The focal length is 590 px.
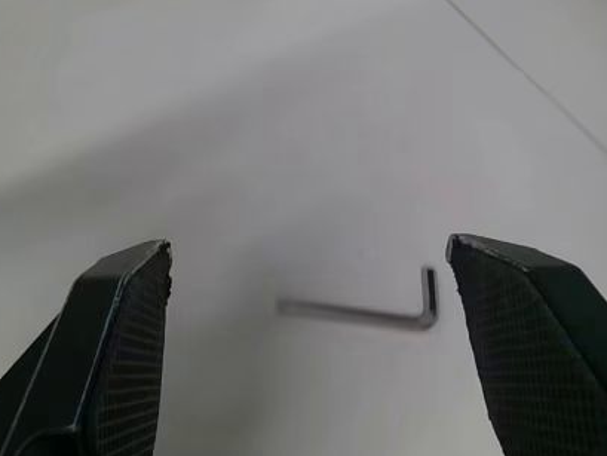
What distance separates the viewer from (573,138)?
362 millimetres

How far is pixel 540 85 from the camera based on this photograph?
37.3cm

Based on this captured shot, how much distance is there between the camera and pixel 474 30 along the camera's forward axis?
1.216 feet

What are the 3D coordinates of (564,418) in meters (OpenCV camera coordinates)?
(0.030, 0.022, 0.070)

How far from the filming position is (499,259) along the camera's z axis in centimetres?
8.5

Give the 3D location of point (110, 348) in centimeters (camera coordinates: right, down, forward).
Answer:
(-2.2, 1.4, 6.6)

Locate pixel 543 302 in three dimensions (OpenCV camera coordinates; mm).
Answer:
(29, 9, 73)

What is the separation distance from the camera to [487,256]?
0.293 feet

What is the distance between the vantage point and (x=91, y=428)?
0.193 feet

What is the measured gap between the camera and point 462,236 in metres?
0.105

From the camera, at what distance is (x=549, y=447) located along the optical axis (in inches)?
2.86

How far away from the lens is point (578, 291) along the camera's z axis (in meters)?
0.073
